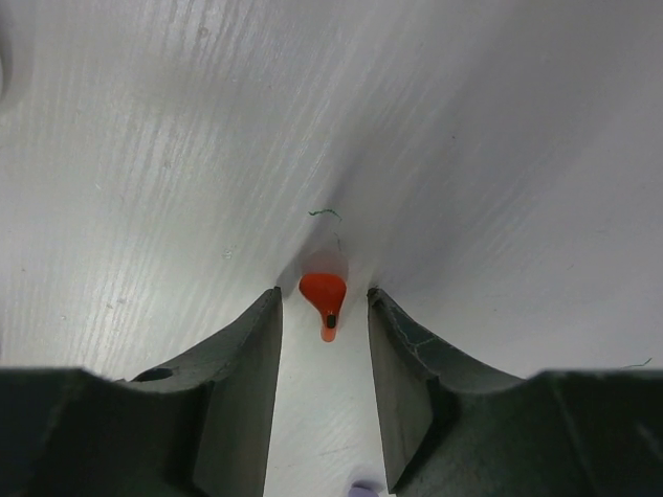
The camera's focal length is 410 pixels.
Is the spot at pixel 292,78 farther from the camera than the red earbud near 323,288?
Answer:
No
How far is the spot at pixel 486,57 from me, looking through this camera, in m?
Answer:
0.107 metres
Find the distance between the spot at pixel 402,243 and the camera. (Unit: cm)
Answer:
13.8 centimetres
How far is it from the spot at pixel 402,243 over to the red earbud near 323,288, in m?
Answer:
0.031 metres
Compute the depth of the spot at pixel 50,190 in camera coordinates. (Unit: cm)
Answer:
13.6 centimetres
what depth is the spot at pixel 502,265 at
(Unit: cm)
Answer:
14.0 centimetres
